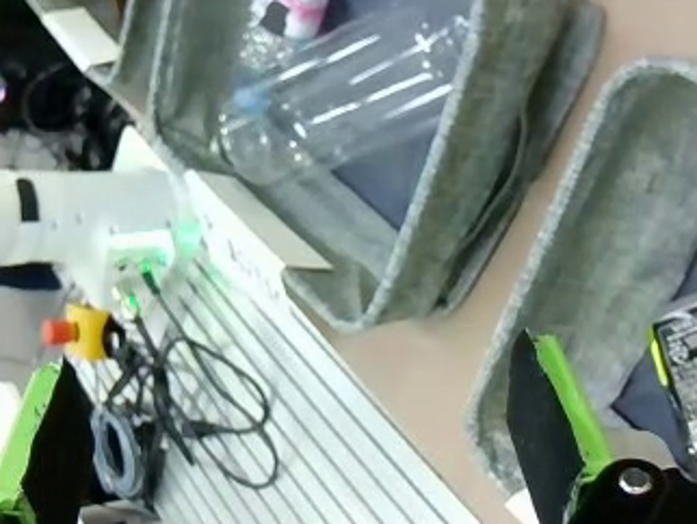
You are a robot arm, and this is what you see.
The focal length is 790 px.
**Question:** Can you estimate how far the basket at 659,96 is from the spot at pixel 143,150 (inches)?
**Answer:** 32.0

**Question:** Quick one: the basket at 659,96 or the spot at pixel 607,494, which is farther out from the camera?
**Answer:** basket at 659,96

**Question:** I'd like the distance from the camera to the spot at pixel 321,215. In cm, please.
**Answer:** 55.0

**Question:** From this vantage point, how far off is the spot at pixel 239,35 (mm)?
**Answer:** 582

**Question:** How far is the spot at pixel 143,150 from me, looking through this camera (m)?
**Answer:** 1.015

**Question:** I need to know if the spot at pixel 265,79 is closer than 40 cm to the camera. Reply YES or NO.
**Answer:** NO

